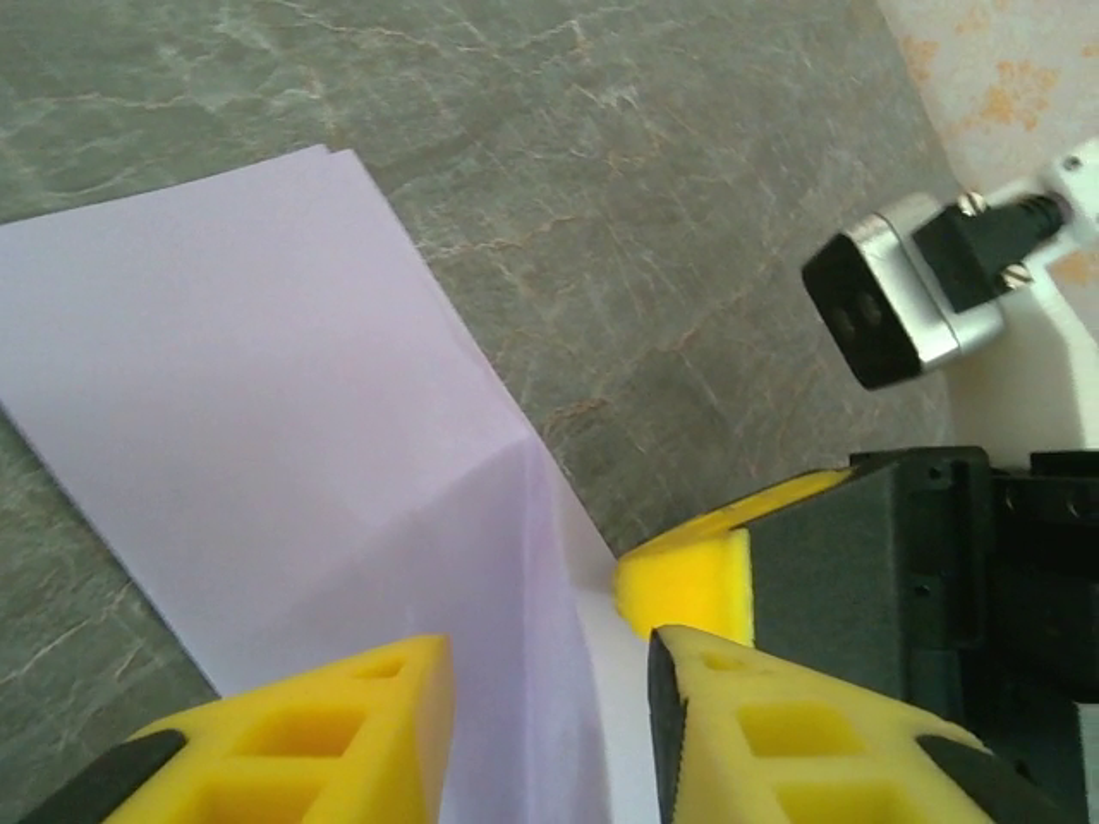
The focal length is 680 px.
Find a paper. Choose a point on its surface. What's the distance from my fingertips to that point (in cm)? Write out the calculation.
Where the fingertips would meet: at (549, 663), depth ≈ 9.4 cm
Paper: at (242, 369), depth ≈ 14.6 cm
Forward = object depth - fingertip depth = 14.6 - 9.4 = 5.2 cm
Right of the fingertips ≈ -6.6 cm
Down from the fingertips ≈ -4.4 cm
Straight-line distance = sqrt(forward^2 + right^2 + down^2) = sqrt(5.2^2 + (-6.6)^2 + (-4.4)^2) = 9.5 cm
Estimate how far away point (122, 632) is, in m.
0.120
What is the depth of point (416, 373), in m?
0.172
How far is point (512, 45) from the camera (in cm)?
23.2
